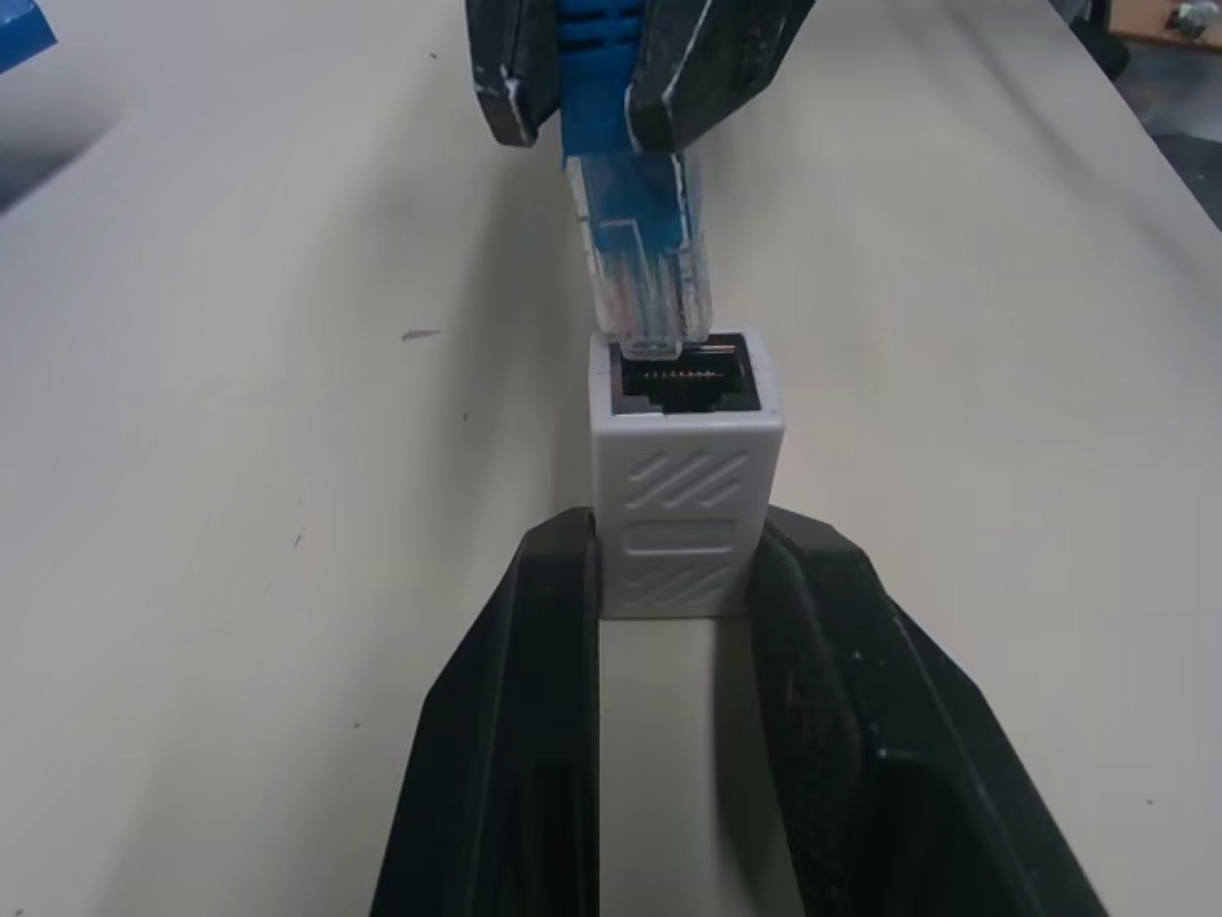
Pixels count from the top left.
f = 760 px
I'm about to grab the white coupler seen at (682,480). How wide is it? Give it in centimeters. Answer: approx. 1.9cm
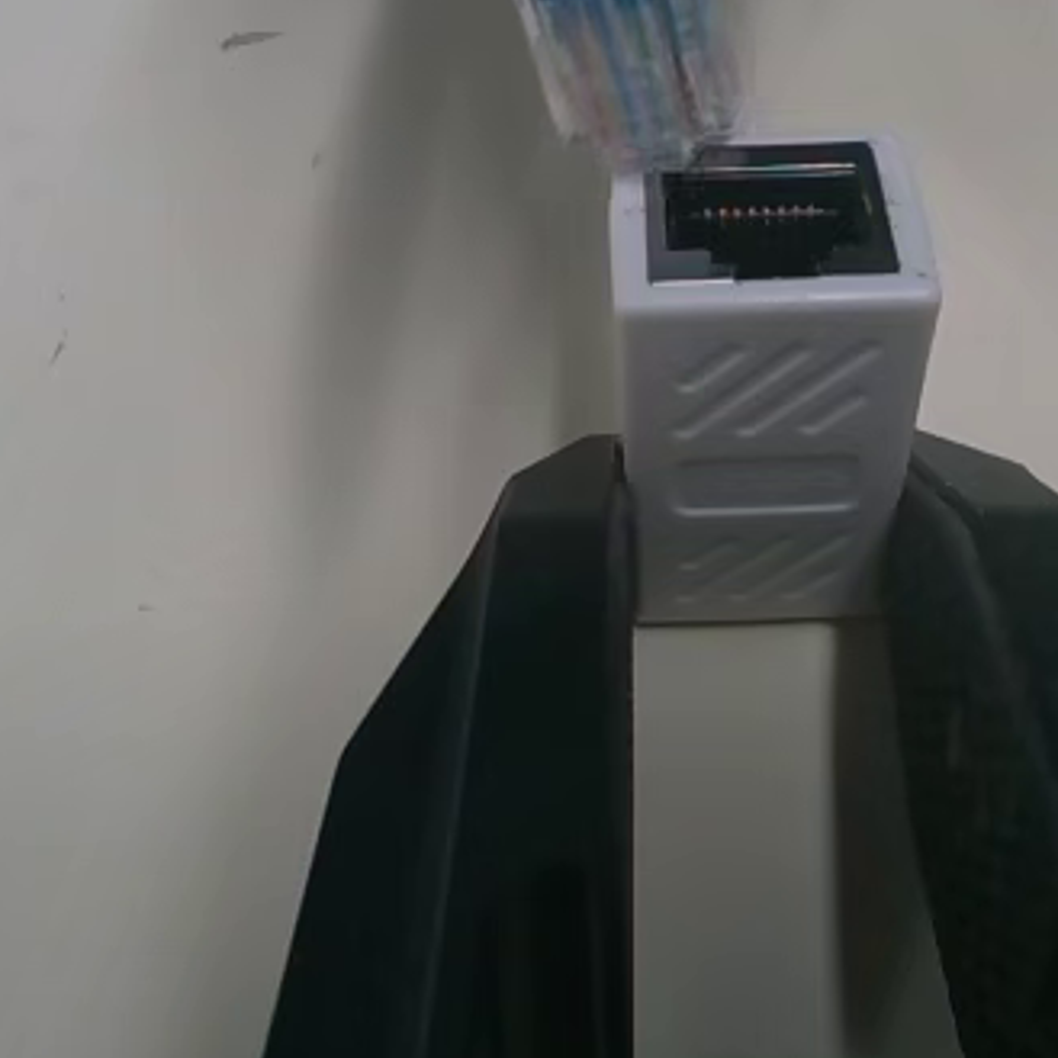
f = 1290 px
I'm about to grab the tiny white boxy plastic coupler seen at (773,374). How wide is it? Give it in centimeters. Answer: approx. 1.9cm
